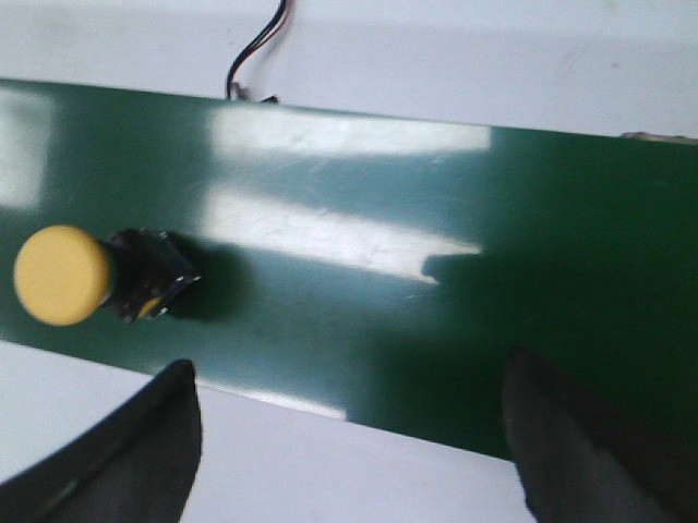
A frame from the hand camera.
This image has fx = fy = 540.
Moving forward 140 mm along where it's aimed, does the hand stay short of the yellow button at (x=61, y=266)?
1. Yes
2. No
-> 2. No
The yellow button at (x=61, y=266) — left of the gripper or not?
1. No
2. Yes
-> 2. Yes
